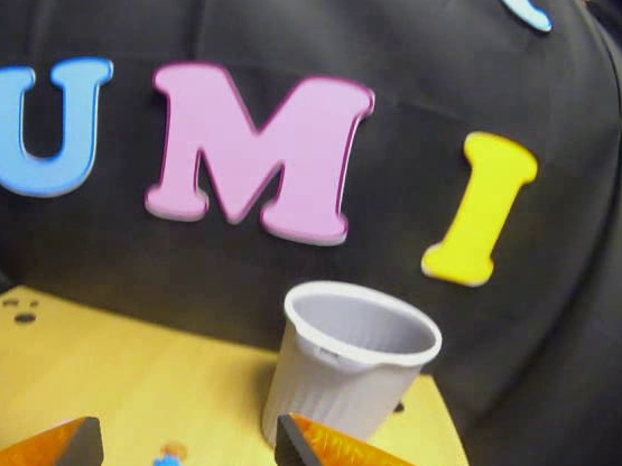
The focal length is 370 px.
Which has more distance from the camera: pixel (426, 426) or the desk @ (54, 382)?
pixel (426, 426)
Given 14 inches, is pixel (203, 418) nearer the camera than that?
no
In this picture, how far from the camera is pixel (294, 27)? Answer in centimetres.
about 40.8 centimetres
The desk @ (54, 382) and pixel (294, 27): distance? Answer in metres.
about 0.714 metres
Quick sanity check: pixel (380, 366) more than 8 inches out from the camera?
yes
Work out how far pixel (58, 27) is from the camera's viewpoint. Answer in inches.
about 13.7 inches
